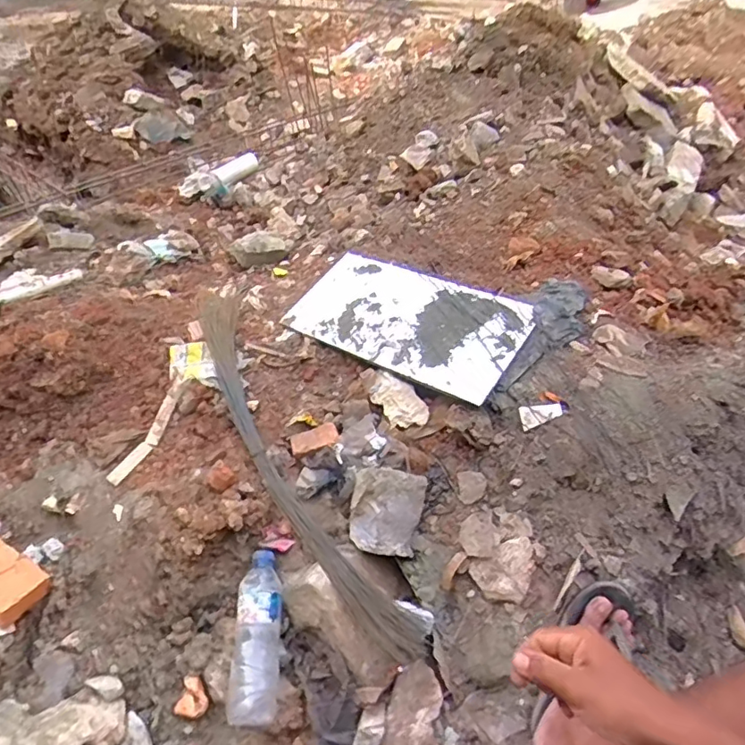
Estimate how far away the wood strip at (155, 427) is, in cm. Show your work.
Edges: (186, 381), (112, 485)
Physical size ~ 22.8 cm
Size in the image = sqrt((186 - 112)**2 + (485 - 381)**2) = 128 px
Focal length ~ 550 px
Distance = focal length * physical size / size in the image = 550 * 22.8 / 128 = 98.0 cm
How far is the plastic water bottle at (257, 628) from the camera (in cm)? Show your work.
Edges: (268, 550), (249, 726)
Physical size ~ 24.9 cm
Size in the image = sqrt((268 - 249)**2 + (726 - 550)**2) = 177 px
Distance = focal length * physical size / size in the image = 550 * 24.9 / 177 = 77.4 cm
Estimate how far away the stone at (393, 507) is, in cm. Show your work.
Edges: (394, 469), (376, 555)
Physical size ~ 13.7 cm
Size in the image = sqrt((394 - 376)**2 + (555 - 469)**2) = 88 px
Distance = focal length * physical size / size in the image = 550 * 13.7 / 88 = 85.6 cm
